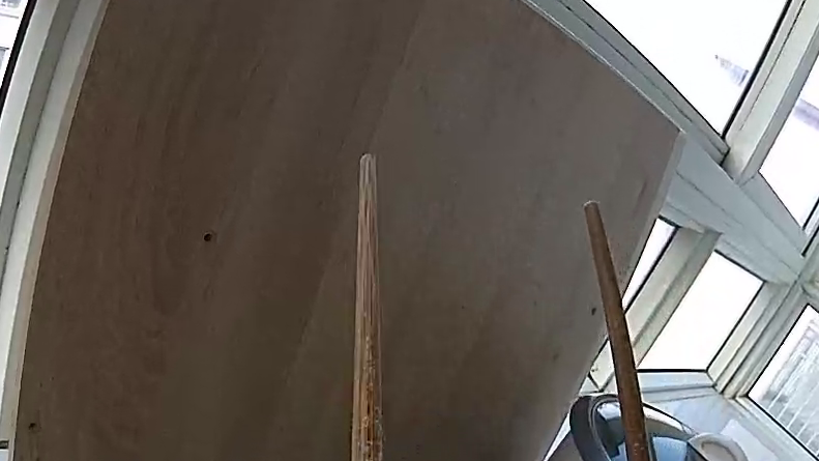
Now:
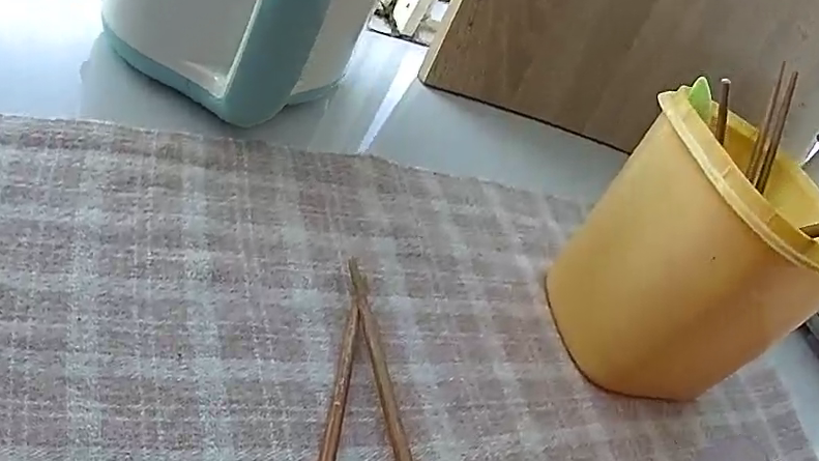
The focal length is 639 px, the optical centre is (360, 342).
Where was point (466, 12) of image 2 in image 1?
[26, 449]
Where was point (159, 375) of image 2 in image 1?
out of view
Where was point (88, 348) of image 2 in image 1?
out of view
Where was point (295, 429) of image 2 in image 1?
out of view
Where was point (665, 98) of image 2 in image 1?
out of view
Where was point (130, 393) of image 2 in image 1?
out of view
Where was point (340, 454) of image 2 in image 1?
out of view
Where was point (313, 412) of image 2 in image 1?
out of view
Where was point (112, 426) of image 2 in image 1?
out of view
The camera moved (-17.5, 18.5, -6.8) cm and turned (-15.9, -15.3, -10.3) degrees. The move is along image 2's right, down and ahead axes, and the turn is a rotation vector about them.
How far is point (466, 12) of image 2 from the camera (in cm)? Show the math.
Match in image 1: (26, 449)
Lens distortion: too large to triangulate
Depth by eye: about 42.9 cm
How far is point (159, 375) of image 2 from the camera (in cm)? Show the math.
Match in image 1: out of view, so can't triangulate
Depth by eye: about 23.0 cm
